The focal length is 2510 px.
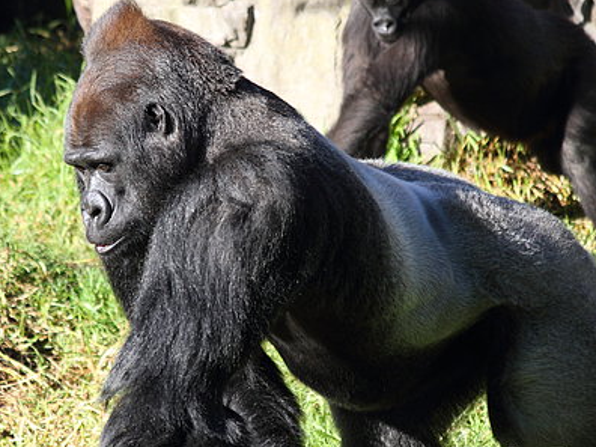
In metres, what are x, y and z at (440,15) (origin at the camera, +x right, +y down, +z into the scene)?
(0.70, -1.02, 12.33)

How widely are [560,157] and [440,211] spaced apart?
5.91 meters

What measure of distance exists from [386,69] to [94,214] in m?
6.51

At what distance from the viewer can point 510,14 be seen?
41.4 feet

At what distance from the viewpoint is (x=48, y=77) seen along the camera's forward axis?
52.9 ft

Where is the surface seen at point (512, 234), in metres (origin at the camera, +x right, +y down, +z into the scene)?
(0.56, 0.03, 6.59)

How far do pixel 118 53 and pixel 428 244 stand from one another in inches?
40.5

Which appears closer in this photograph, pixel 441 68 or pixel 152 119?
pixel 152 119

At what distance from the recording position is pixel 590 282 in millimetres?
6662

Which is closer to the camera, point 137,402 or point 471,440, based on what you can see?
point 137,402

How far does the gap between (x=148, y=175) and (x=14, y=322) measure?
17.4ft

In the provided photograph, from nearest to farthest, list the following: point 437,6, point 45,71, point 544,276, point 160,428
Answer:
1. point 160,428
2. point 544,276
3. point 437,6
4. point 45,71

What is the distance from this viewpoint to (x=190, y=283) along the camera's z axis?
210 inches

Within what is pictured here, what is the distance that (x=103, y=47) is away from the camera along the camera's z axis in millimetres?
5970

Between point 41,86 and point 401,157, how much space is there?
12.0ft

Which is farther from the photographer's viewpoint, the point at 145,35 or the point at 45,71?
the point at 45,71

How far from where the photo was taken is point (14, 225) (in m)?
13.1

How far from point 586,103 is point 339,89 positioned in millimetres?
1568

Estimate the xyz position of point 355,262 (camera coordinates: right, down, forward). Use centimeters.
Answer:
(14, 9, 598)

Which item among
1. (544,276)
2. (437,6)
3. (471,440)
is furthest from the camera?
(437,6)

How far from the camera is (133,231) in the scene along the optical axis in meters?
5.75

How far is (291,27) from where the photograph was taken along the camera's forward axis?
1358 cm

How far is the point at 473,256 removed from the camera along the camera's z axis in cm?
653
